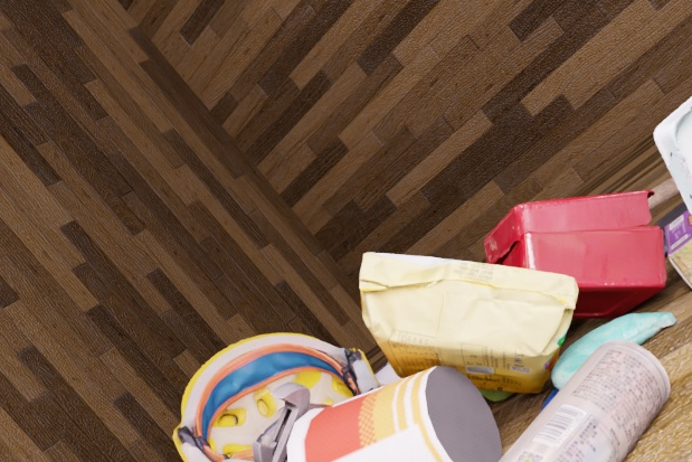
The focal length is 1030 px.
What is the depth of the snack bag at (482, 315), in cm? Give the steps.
Edges: (359, 298), (569, 328)
True size ≈ 17.1 cm
Apparent size = √((569 - 359)² + (328 - 298)²) = 212 px
Distance = focal length × true size / apparent size = 1030 × 17.1 / 212 = 83.1 cm
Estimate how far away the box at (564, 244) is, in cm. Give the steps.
Edges: (484, 257), (666, 257)
True size ≈ 15.6 cm
Apparent size = 666 - 484 = 182 px
Distance = focal length × true size / apparent size = 1030 × 15.6 / 182 = 88.3 cm
